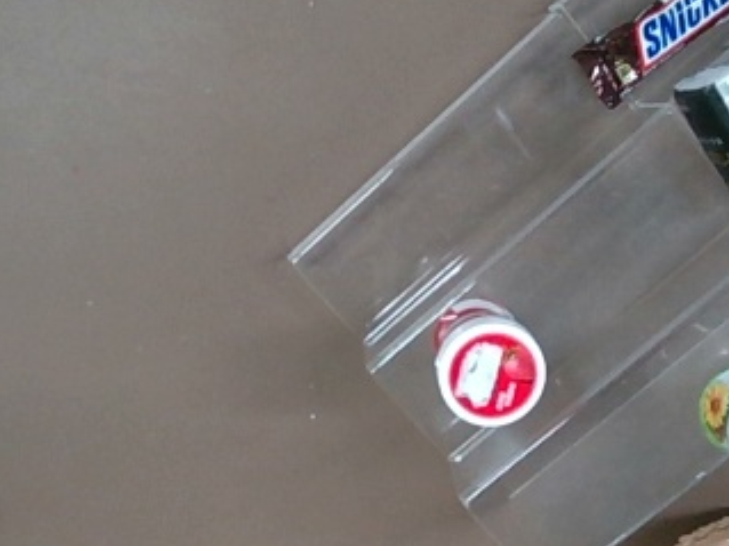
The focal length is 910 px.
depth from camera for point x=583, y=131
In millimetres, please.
The camera is 585 millimetres from point x=583, y=131.
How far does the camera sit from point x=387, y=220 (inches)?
Somewhere near 24 inches.
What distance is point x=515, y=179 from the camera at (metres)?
Depth: 0.59 metres.
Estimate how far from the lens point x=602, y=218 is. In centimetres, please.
Close to 59 centimetres.
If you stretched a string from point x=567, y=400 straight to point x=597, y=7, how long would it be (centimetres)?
Close to 25 centimetres.
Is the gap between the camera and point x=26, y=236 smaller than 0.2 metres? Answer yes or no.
no
